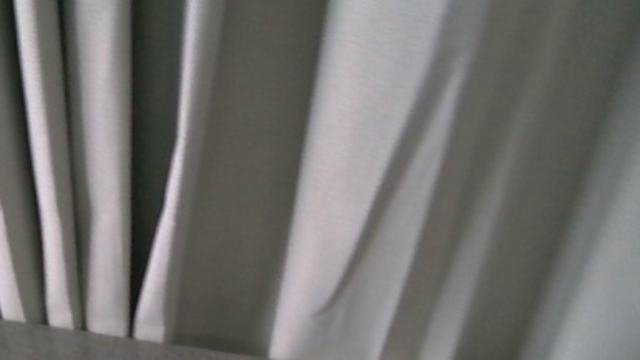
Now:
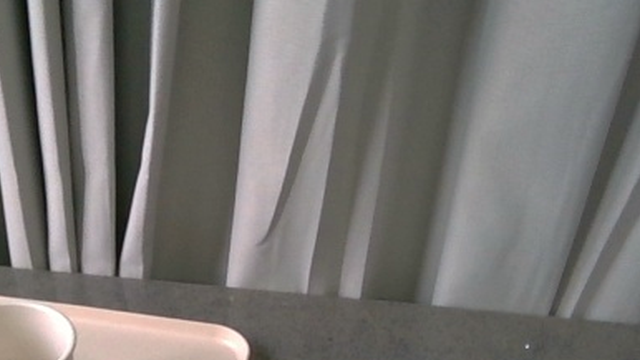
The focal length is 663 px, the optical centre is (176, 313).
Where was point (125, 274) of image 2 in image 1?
[141, 336]
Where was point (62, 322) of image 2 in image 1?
out of view
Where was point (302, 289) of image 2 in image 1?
out of view
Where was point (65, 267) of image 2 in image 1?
[66, 323]
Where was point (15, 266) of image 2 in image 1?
[5, 317]
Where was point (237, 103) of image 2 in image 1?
[297, 131]
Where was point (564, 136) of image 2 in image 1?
out of view
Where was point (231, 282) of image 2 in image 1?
[276, 353]
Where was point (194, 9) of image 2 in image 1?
[245, 3]
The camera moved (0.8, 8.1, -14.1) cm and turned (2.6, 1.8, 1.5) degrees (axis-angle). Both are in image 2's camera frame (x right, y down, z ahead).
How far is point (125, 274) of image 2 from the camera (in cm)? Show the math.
In image 1: (141, 336)
Lens distortion: small
With the camera's turn undone = (141, 336) rotated by (-2.6, -1.8, -1.5) degrees = (121, 367)
Disparity in y = 367 − 274 = 93 px
Pixels from centre = 367 − 313 = 54 px
Depth = (focal length × move down − pixels from centre × move ahead) ÷ disparity = (663 × 8.1 − 54 × (-14.1)) ÷ 93 = (5370.3 − (-761.4)) ÷ 93 = 6131.7 ÷ 93 = 65.9 cm
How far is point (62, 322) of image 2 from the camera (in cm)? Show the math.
In image 1: out of view, so can't triangulate
Depth by eye ≈ 42.5 cm
